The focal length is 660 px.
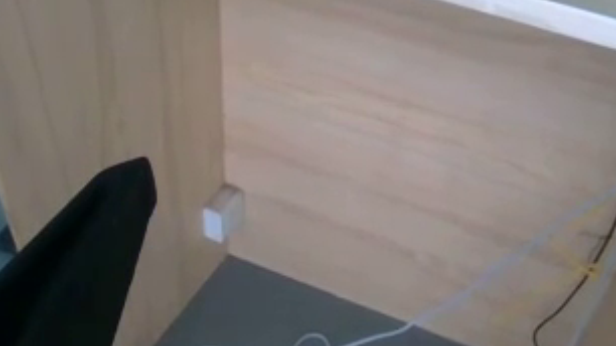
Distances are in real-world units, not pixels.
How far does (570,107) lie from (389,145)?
293 millimetres

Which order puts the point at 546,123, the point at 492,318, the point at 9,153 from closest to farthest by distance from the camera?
the point at 9,153
the point at 546,123
the point at 492,318

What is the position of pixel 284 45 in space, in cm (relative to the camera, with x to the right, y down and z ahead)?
(-3.1, -19.4, 103.1)

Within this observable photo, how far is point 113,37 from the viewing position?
2.791 ft

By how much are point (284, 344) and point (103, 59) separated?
0.689m

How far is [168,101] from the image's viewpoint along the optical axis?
1.005 m

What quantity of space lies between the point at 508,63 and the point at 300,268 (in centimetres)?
64.6

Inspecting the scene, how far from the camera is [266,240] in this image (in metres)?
1.348

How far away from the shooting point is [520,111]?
3.095ft

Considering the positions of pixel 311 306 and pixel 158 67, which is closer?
pixel 158 67

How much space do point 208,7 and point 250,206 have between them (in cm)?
42.6

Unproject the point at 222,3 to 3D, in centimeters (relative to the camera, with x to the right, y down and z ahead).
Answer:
(-12.5, -25.5, 103.0)

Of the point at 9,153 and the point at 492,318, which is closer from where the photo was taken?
the point at 9,153

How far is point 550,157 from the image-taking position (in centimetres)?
96.7

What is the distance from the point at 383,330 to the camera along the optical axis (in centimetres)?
131.1

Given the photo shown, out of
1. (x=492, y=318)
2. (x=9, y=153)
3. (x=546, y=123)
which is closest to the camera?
(x=9, y=153)

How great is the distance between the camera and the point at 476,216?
3.581 feet

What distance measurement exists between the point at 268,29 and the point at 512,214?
19.12 inches

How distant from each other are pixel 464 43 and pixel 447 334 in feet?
2.125

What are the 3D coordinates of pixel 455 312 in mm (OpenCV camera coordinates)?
(290, 273, 1255)

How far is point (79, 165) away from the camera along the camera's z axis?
88.9 centimetres

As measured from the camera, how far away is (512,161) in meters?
0.998
